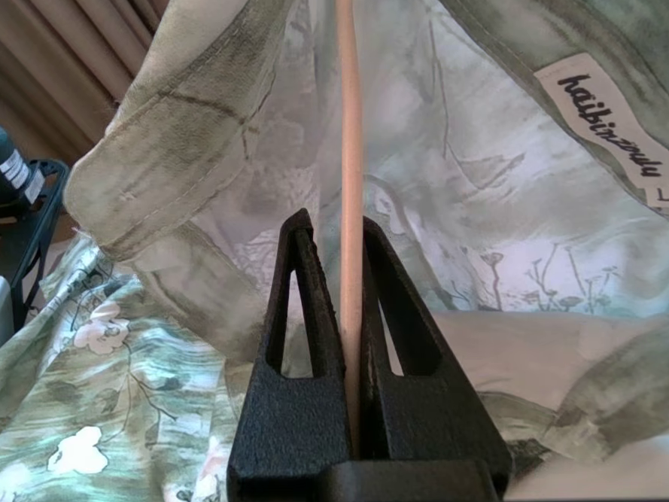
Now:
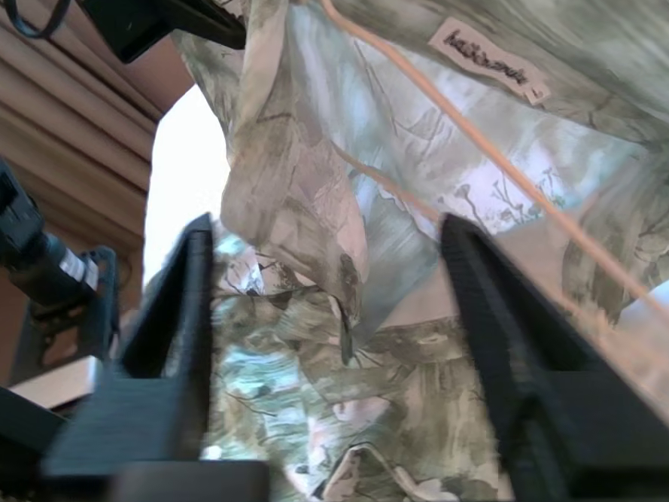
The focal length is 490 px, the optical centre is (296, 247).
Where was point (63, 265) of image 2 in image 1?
[4, 166]
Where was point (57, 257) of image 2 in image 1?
[0, 154]
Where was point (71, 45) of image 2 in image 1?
out of view
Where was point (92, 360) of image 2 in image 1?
out of view
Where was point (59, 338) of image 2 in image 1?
out of view
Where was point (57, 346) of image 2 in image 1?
out of view
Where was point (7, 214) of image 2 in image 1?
out of view
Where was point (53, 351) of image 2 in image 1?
out of view
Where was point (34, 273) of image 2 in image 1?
out of view
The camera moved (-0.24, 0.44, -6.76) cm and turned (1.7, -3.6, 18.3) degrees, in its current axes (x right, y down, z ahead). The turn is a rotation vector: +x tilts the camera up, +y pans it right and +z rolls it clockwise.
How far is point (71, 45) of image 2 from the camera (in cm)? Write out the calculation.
In image 1: out of view, so can't triangulate
Estimated depth ≈ 130.9 cm
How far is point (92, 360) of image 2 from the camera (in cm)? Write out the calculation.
In image 1: out of view, so can't triangulate
Estimated depth ≈ 58.9 cm
